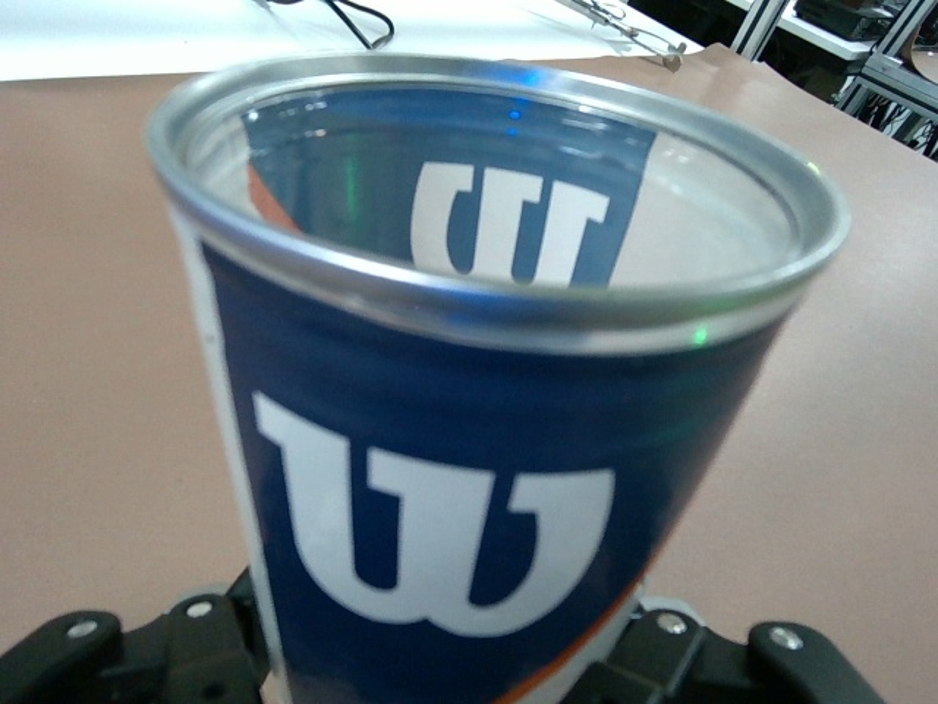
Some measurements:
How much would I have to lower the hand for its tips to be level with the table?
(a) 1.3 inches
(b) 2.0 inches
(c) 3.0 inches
c
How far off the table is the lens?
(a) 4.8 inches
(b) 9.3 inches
b
